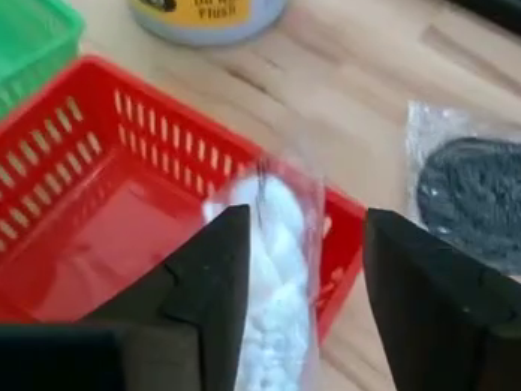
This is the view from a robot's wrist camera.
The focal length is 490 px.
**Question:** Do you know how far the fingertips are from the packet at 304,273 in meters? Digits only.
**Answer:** 0.05

